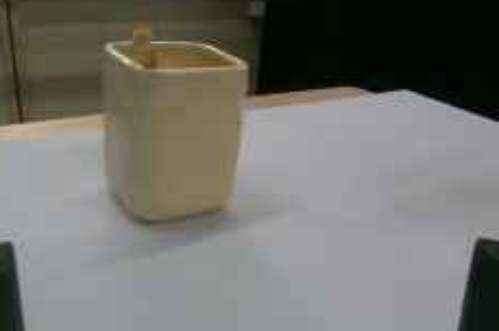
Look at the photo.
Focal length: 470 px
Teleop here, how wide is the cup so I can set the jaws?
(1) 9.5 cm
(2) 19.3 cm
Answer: 1
